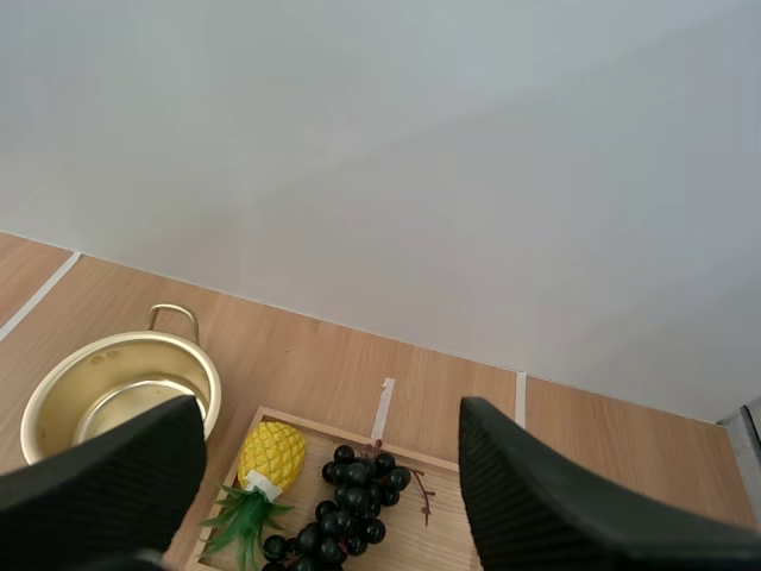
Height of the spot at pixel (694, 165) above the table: 0.324 m.
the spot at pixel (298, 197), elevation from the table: 0.193 m.
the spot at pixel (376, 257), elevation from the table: 0.137 m.
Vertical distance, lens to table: 0.492 m.
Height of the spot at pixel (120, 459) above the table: 0.405 m.
